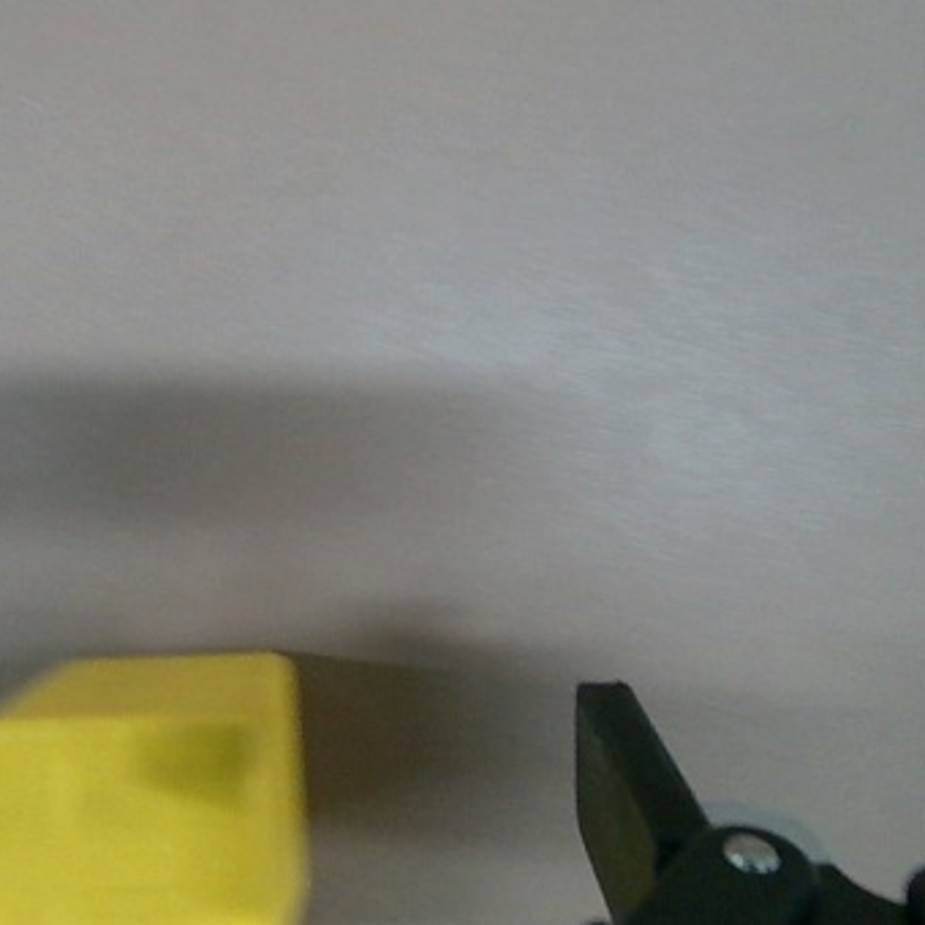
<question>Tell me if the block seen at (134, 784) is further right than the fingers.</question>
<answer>no</answer>
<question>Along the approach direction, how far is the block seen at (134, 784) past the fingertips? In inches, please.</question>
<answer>0.4 inches ahead.</answer>
